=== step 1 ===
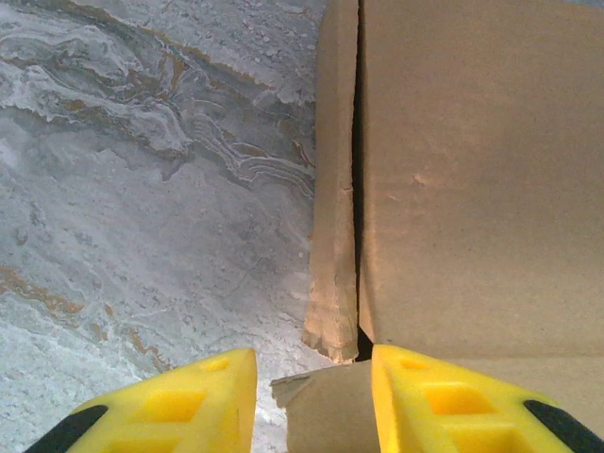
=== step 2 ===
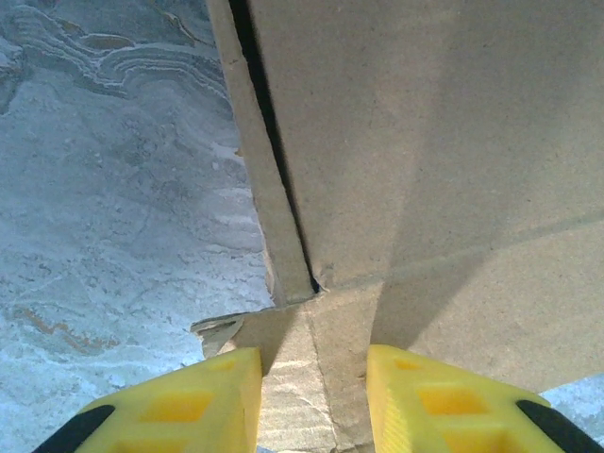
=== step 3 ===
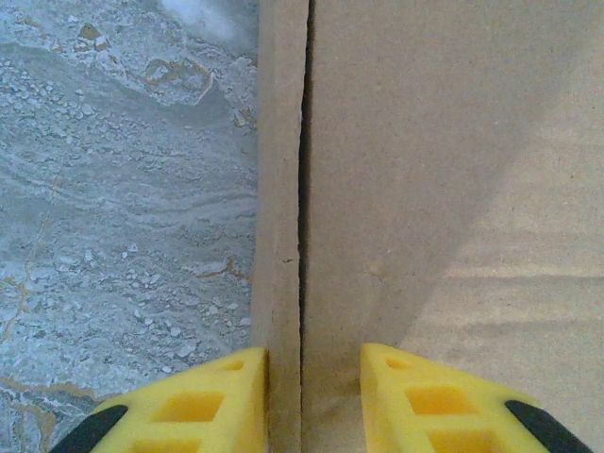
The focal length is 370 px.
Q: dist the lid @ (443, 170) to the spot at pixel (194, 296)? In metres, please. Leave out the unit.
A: 0.102
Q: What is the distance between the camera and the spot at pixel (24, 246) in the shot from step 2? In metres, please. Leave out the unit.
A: 0.127
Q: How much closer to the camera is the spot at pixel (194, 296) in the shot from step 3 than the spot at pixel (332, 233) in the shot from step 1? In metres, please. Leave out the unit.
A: 0.034
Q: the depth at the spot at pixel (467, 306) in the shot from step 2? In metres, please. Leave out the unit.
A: 0.100
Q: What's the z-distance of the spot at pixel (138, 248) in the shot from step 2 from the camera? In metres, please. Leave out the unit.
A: 0.133
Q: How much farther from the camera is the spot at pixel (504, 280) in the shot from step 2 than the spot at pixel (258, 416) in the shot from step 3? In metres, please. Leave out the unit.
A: 0.023
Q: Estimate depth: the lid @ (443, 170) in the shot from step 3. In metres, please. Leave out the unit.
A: 0.139
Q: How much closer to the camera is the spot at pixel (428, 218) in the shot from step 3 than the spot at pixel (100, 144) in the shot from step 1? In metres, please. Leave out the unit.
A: 0.030
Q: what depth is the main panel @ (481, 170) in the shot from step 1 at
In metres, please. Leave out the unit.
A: 0.177
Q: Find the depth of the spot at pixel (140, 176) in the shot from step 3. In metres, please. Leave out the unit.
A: 0.124
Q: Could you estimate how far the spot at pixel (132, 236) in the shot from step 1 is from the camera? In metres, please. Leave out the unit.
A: 0.165
